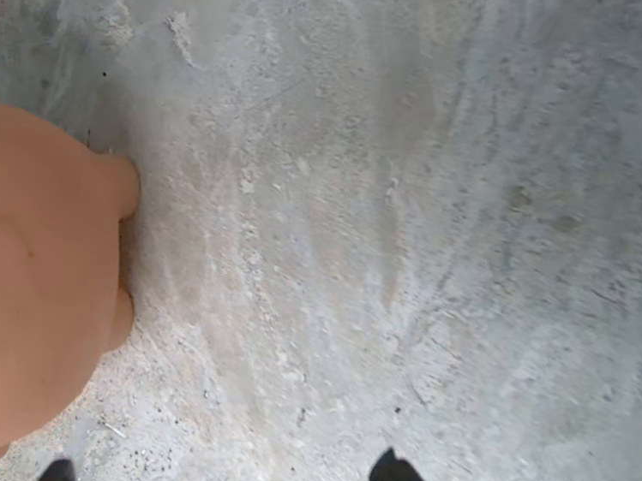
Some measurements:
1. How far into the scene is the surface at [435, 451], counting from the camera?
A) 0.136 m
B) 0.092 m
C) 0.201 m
C
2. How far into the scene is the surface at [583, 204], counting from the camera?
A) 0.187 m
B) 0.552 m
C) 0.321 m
A
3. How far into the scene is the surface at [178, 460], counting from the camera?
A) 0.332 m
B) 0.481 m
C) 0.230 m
C
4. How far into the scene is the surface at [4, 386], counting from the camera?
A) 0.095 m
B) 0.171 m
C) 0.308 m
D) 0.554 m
B
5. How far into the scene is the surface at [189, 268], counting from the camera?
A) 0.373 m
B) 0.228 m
B
